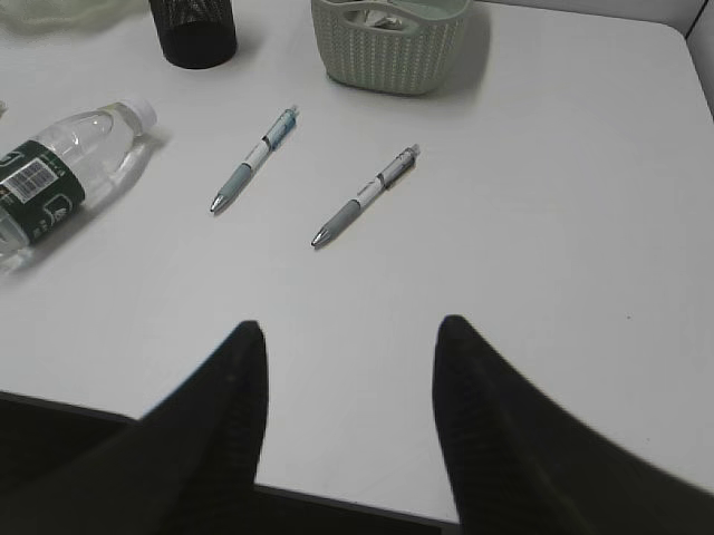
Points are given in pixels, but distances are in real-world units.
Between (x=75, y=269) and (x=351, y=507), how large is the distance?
0.26 metres

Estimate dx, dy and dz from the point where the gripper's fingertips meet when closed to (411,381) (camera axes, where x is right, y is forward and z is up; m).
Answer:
(0.035, 0.242, -0.064)

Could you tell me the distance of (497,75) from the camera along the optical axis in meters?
0.58

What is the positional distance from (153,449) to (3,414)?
349 mm

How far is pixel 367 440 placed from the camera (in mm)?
339

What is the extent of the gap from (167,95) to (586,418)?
45.9cm

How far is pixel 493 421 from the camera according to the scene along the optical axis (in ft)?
0.26

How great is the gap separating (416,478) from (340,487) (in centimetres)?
4.5

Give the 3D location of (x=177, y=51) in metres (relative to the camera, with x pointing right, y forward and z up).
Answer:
(-0.183, 0.555, 0.197)

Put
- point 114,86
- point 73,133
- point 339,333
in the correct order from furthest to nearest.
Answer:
point 114,86 > point 73,133 > point 339,333

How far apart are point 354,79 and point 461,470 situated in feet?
1.60

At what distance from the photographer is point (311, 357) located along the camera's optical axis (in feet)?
1.22

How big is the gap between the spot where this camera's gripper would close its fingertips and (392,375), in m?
0.25

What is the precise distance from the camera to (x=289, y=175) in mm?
477

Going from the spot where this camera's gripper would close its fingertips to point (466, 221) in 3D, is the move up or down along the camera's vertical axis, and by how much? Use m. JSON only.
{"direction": "up", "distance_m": 0.047}

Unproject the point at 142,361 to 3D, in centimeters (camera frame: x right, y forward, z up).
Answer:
(-14.5, 36.7, -7.6)

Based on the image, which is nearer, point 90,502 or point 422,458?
point 90,502

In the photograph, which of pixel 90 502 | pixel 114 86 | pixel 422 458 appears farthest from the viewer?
pixel 114 86

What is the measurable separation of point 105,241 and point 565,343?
0.35m

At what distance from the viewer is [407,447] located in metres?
0.34

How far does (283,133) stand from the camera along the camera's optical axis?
1.655 ft

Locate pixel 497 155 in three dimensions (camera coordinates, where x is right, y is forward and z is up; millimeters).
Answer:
(126, 502, 84)

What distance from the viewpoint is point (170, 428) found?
78 millimetres

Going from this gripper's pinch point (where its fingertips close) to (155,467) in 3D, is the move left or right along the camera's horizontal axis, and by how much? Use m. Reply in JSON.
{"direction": "left", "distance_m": 0.024}

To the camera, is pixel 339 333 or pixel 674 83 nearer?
pixel 339 333

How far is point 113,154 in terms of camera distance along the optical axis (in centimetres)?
46.1

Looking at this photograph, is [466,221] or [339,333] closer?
[339,333]
